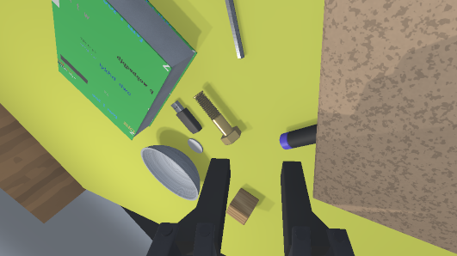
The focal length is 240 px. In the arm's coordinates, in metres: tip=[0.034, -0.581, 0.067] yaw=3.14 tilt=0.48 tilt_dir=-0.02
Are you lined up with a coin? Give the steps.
Coin: pixel (195, 145)
Going straight down, the gripper lands at: (306, 93)
Error right in the image ≈ -0.130 m
Error up in the image ≈ -0.133 m
Image right, in the arm's axes = (cos(yaw), sin(yaw)) = (cos(3.14), sin(3.14)) = (-1.000, 0.002)
Image up, in the arm's axes = (-sin(yaw), cos(yaw)) = (-0.002, -1.000)
Move = error right * image right + error up * image up = -0.130 * (-1.000, 0.002) + (-0.133) * (-0.002, -1.000) = (0.130, 0.133) m
Target = tip + move = (0.034, -0.581) + (0.130, 0.133) = (0.164, -0.448) m
Length of the move = sqrt(0.130^2 + 0.133^2) = 0.186 m
Lined up (within 0.02 m)? 0.186 >= 0.02, so no
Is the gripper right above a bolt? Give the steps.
Bolt: pixel (219, 120)
Going straight down, the gripper lands at: (306, 93)
Error right in the image ≈ -0.077 m
Error up in the image ≈ -0.055 m
Image right, in the arm's axes = (cos(yaw), sin(yaw)) = (cos(3.14), sin(3.14)) = (-1.000, 0.002)
Image up, in the arm's axes = (-sin(yaw), cos(yaw)) = (-0.002, -1.000)
Move = error right * image right + error up * image up = -0.077 * (-1.000, 0.002) + (-0.055) * (-0.002, -1.000) = (0.077, 0.055) m
Target = tip + move = (0.034, -0.581) + (0.077, 0.055) = (0.111, -0.526) m
Length of the move = sqrt(0.077^2 + 0.055^2) = 0.095 m
Lined up (within 0.02 m)? 0.095 >= 0.02, so no
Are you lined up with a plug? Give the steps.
Plug: pixel (187, 118)
Going straight down, the gripper lands at: (306, 93)
Error right in the image ≈ -0.127 m
Error up in the image ≈ -0.078 m
Image right, in the arm's axes = (cos(yaw), sin(yaw)) = (cos(3.14), sin(3.14)) = (-1.000, 0.002)
Image up, in the arm's axes = (-sin(yaw), cos(yaw)) = (-0.002, -1.000)
Move = error right * image right + error up * image up = -0.127 * (-1.000, 0.002) + (-0.078) * (-0.002, -1.000) = (0.127, 0.078) m
Target = tip + move = (0.034, -0.581) + (0.127, 0.078) = (0.161, -0.503) m
Length of the move = sqrt(0.127^2 + 0.078^2) = 0.149 m
Lined up (within 0.02 m)? 0.149 >= 0.02, so no
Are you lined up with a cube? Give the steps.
Cube: pixel (242, 206)
Going straight down, the gripper lands at: (306, 93)
Error right in the image ≈ -0.048 m
Error up in the image ≈ -0.184 m
Image right, in the arm's axes = (cos(yaw), sin(yaw)) = (cos(3.14), sin(3.14)) = (-1.000, 0.002)
Image up, in the arm's axes = (-sin(yaw), cos(yaw)) = (-0.002, -1.000)
Move = error right * image right + error up * image up = -0.048 * (-1.000, 0.002) + (-0.184) * (-0.002, -1.000) = (0.048, 0.184) m
Target = tip + move = (0.034, -0.581) + (0.048, 0.184) = (0.082, -0.397) m
Length of the move = sqrt(0.048^2 + 0.184^2) = 0.190 m
Lined up (within 0.02 m)? 0.190 >= 0.02, so no
